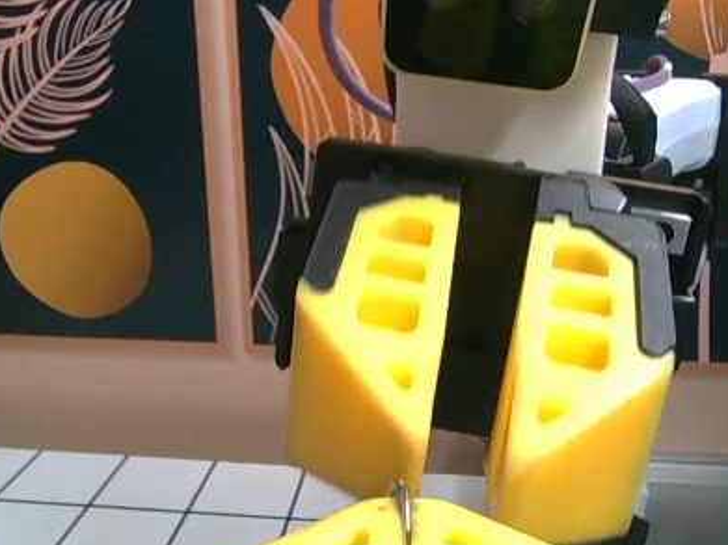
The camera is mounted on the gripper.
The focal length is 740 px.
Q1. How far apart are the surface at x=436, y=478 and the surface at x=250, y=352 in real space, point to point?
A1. 9.9 inches.

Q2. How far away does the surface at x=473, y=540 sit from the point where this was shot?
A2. 3.1 inches.

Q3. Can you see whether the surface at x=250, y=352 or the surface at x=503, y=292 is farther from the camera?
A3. The surface at x=250, y=352.

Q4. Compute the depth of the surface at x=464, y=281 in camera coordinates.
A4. 6.9 inches.

